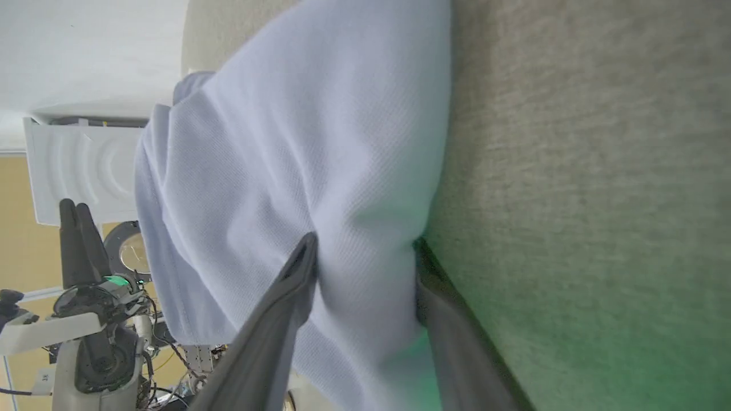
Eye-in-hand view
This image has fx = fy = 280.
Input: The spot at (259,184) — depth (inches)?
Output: 5.6 inches.
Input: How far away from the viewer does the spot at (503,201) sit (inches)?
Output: 2.8 inches.
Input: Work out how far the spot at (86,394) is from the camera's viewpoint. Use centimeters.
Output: 25.1 centimeters.
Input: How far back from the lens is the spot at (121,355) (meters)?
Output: 0.276 meters.
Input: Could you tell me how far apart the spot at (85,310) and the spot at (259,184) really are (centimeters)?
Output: 26.0 centimeters.
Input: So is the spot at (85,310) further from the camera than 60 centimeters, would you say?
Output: No.
